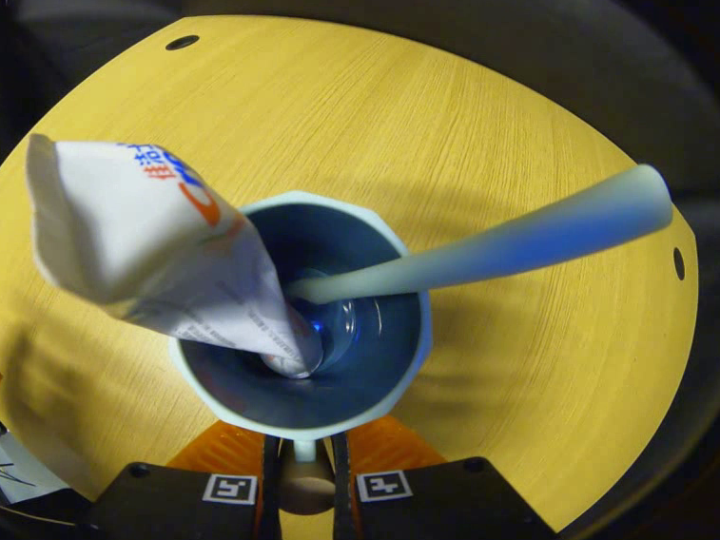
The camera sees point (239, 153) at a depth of 0.220 metres.
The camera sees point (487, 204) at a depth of 0.233 metres.
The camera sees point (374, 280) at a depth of 0.086 metres.
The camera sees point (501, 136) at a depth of 0.259 metres.
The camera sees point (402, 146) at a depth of 0.238 metres.
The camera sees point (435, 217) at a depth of 0.224 metres.
